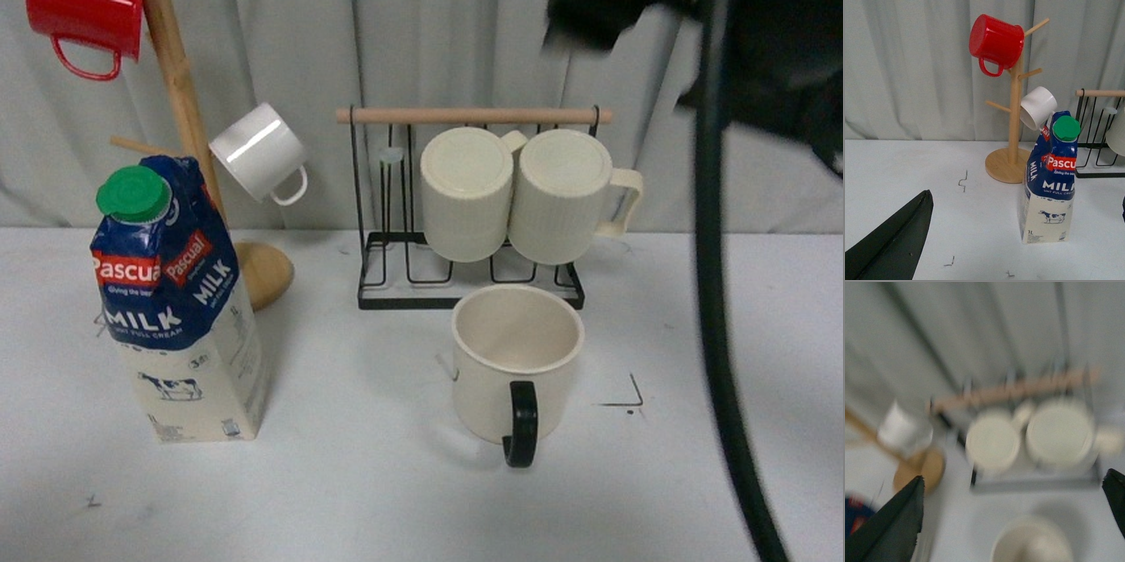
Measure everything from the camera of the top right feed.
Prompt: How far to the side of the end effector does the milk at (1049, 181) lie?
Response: 4.9 cm to the right

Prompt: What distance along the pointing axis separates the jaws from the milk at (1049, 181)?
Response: 14.6 cm

